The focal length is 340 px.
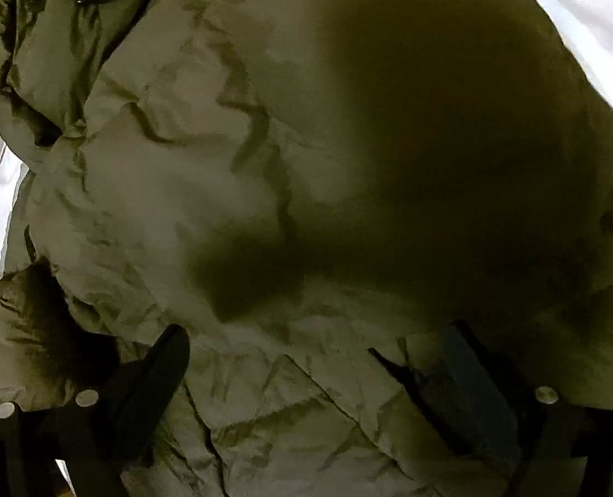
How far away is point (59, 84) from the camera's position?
20.2 cm

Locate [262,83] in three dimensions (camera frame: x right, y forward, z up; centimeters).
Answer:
(-2.3, 16.2, 8.5)

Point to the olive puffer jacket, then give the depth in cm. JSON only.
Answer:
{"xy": [301, 139], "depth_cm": 16.0}

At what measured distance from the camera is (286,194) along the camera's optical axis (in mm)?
169

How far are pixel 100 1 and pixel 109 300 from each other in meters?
0.261

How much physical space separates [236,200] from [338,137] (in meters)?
0.064

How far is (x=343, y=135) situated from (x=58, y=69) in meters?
0.245

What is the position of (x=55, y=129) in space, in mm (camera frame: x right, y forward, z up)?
(-232, 235, 106)

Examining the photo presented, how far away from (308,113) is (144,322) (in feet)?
0.682

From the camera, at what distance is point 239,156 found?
6.72 inches

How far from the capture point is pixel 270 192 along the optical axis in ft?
0.563

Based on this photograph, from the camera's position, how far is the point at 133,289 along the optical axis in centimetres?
24.7

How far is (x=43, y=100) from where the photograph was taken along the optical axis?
0.673 ft

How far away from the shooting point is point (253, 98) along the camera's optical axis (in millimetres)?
167

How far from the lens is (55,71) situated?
194mm
